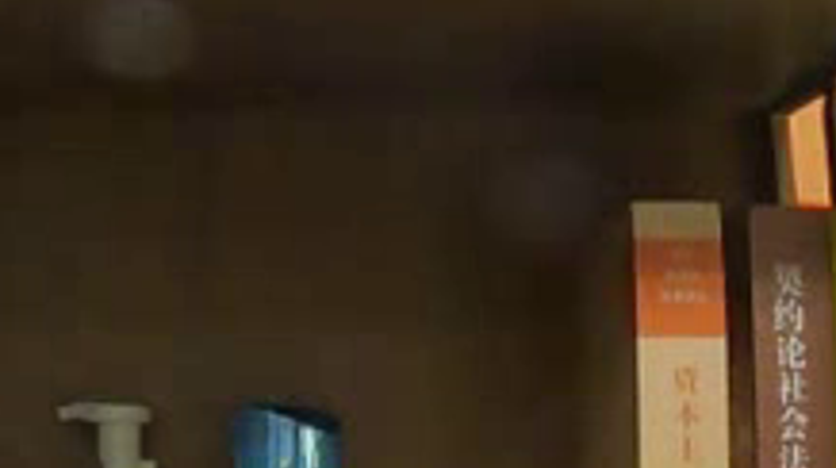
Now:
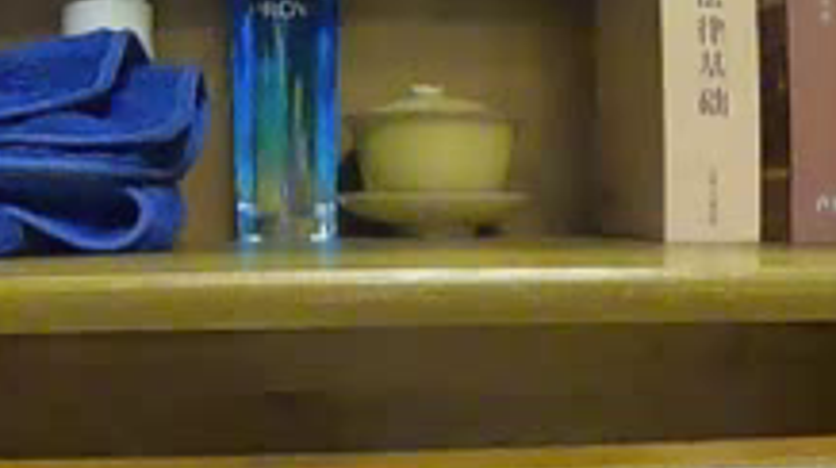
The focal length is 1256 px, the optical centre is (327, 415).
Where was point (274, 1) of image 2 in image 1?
out of view
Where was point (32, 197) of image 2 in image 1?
out of view
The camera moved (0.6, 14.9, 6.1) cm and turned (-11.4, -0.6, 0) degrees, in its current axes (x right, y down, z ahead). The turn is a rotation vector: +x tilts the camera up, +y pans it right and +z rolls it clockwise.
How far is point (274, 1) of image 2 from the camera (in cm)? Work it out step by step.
Same point in image 1: out of view, so can't triangulate
Estimated depth ~ 55.0 cm
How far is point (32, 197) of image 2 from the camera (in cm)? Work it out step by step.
Same point in image 1: out of view, so can't triangulate
Estimated depth ~ 38.5 cm
